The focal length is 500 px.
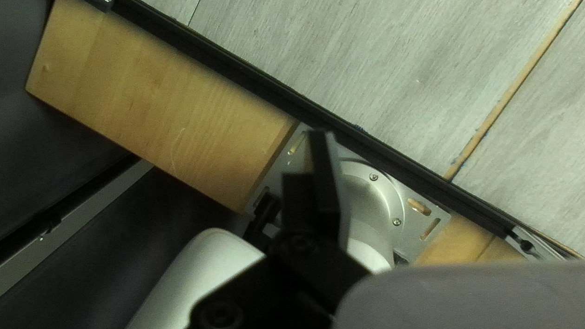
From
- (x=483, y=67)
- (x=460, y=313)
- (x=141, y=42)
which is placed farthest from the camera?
(x=141, y=42)

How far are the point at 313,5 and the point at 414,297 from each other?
45.0 centimetres

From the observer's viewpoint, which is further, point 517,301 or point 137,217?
point 137,217

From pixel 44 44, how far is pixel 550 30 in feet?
1.704

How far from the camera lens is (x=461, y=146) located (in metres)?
0.511

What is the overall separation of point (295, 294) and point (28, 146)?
59.9 centimetres

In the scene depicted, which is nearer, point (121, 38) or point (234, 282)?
point (234, 282)

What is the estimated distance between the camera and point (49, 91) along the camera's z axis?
22.19 inches

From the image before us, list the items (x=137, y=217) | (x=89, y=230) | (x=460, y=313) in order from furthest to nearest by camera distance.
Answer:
(x=137, y=217), (x=89, y=230), (x=460, y=313)

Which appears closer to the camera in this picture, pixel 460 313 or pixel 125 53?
pixel 460 313

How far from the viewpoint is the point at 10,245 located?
2.001 feet

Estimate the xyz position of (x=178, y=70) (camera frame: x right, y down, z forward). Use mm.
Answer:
(-123, -101, 533)

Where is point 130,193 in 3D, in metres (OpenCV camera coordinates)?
(-0.275, 0.050, 0.841)

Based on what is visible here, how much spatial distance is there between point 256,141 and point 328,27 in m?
0.142

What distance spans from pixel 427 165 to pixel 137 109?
0.320 meters

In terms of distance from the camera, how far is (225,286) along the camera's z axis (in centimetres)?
10.2

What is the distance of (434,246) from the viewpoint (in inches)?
21.68

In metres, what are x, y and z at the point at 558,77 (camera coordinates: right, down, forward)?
(0.248, -0.082, 0.478)

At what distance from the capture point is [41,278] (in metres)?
0.605

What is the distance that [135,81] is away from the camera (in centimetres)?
54.4

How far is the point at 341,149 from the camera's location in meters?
0.529

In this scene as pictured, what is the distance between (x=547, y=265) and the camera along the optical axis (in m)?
0.083

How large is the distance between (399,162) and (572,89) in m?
0.172
